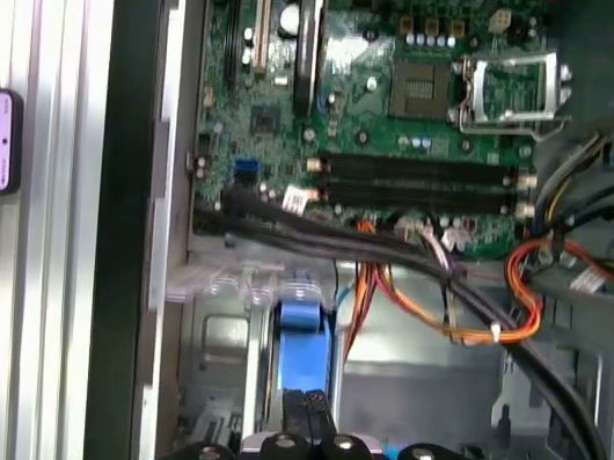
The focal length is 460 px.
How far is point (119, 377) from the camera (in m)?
0.179
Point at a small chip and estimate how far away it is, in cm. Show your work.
Position in the image: (421, 84)
Endpoints: (392, 88), (446, 92)
Span in pixels = √((446 − 392)² + (92 − 88)²) = 54 px
True span ≈ 3.9 cm
Distance from the camera = focal length × true span / span in pixels = 460 × 3.9 / 54 = 33.2 cm
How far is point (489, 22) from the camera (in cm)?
32.7
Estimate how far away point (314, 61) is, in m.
0.262
